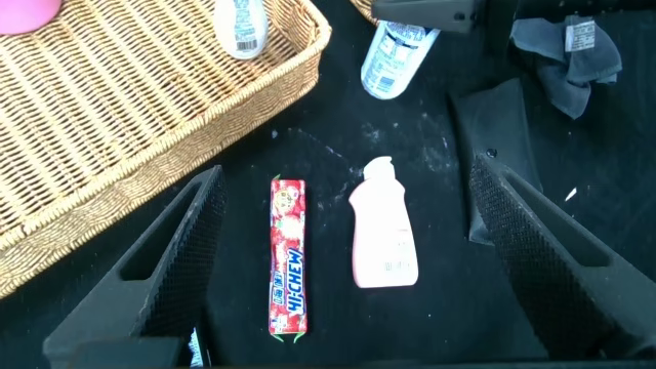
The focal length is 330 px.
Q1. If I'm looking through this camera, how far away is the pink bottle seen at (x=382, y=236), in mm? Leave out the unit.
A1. 278

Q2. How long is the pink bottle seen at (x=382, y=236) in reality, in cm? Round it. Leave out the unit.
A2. 11

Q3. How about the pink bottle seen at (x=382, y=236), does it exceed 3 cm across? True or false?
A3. true

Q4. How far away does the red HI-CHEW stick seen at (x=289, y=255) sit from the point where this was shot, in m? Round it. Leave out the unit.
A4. 0.27

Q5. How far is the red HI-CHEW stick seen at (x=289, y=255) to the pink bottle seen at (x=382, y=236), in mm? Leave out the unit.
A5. 79

